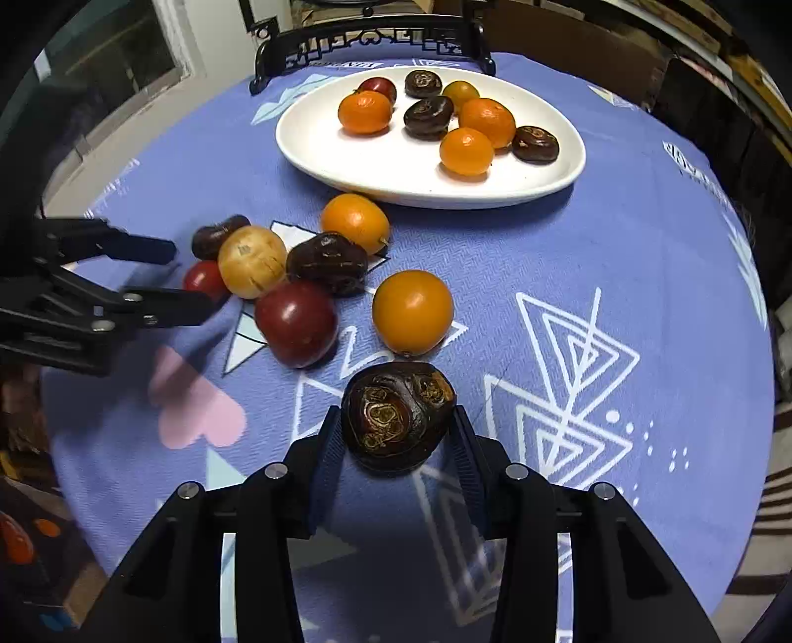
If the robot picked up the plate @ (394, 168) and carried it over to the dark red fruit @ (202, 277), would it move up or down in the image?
Down
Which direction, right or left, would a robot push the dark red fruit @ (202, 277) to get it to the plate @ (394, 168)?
Right
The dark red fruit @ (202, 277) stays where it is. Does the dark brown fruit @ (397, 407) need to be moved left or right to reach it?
Left
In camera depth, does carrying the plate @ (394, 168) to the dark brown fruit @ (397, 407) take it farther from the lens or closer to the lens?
Closer
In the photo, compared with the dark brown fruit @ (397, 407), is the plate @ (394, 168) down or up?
Up
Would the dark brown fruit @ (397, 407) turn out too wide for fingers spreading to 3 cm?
Yes
